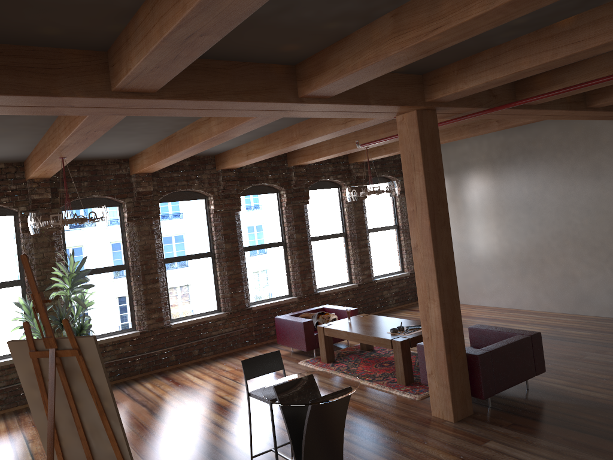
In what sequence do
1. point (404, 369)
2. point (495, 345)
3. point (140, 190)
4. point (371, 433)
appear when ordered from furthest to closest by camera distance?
point (140, 190) > point (404, 369) > point (495, 345) > point (371, 433)

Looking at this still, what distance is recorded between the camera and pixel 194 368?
328 inches

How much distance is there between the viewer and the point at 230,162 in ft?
28.4

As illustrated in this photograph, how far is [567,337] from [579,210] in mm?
2240

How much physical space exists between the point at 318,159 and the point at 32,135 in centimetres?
466

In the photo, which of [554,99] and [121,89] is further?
[554,99]

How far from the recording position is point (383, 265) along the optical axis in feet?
37.3

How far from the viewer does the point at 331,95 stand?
14.2ft

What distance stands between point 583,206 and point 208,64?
23.5 feet

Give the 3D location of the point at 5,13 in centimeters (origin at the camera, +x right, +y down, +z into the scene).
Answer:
(-156, -99, 274)

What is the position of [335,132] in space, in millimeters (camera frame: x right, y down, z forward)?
(349, -875, 6380)

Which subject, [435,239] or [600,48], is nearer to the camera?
[600,48]

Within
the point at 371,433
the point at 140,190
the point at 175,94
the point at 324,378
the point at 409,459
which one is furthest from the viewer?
the point at 140,190

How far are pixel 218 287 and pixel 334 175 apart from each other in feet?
10.5

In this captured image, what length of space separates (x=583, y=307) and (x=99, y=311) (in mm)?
7788

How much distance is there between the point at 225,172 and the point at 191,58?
241 inches

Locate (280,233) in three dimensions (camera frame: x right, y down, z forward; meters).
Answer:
(-0.49, 0.53, 10.03)

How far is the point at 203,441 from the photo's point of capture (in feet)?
17.8

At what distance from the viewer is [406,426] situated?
5.21m

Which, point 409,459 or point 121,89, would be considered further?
point 409,459

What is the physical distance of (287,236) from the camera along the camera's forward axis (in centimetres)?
998

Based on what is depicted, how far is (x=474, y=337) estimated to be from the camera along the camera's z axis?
640 centimetres

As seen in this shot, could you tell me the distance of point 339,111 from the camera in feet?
15.8
